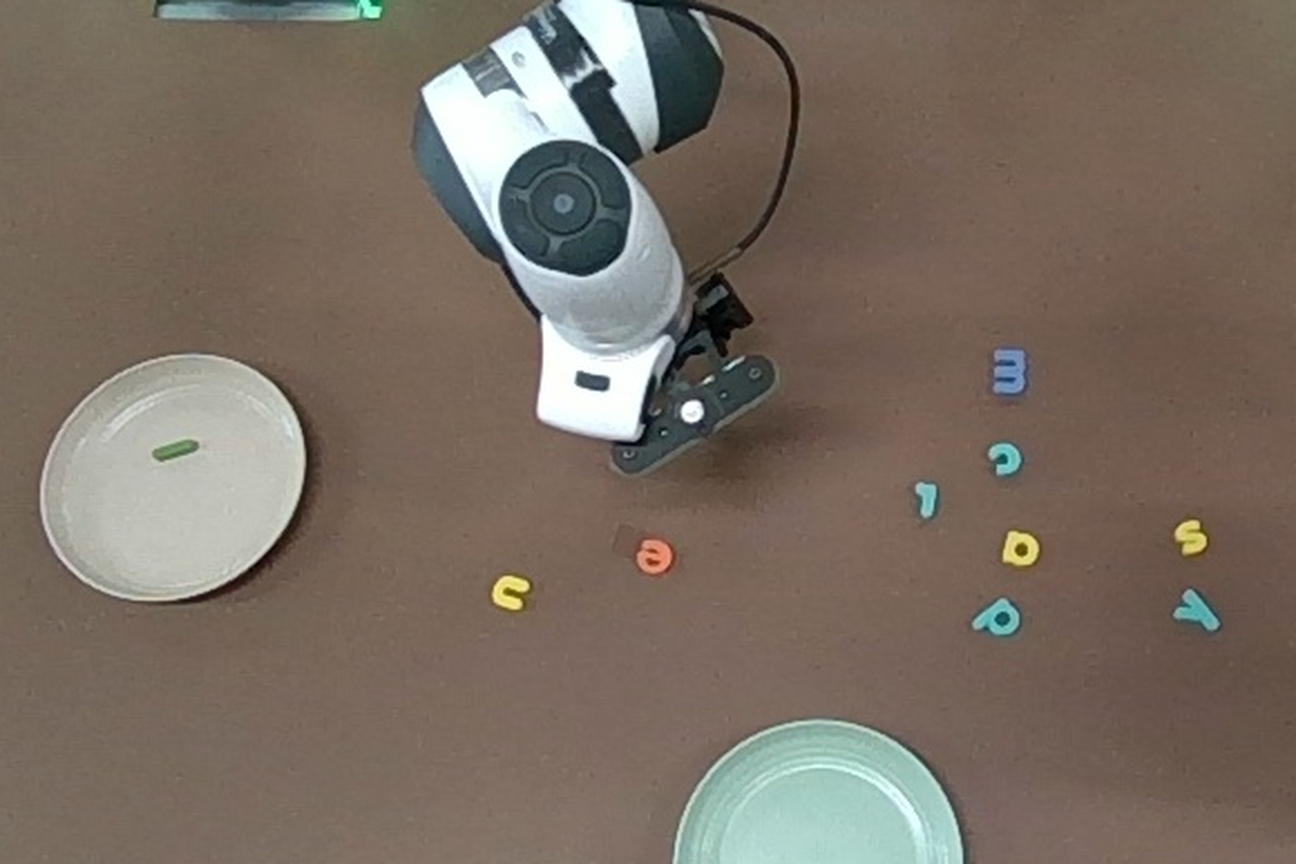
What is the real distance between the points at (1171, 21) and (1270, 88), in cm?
10.4
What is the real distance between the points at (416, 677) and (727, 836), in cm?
26.0
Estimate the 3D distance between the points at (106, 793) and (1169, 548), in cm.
79.9
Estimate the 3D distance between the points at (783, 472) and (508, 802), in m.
0.319
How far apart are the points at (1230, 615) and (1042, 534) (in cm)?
15.1
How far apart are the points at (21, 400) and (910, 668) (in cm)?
73.0
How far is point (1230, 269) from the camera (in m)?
1.188
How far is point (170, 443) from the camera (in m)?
1.131
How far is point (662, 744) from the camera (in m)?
1.059
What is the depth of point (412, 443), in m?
1.137
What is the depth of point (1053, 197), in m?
1.207
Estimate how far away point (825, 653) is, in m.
1.085
